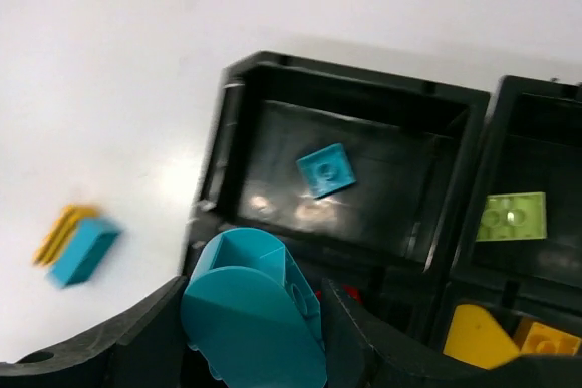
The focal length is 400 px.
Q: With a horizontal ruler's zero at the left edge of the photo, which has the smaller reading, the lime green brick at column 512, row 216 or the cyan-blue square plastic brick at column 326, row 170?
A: the cyan-blue square plastic brick
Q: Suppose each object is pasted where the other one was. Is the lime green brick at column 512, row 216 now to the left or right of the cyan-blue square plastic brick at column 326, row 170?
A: left
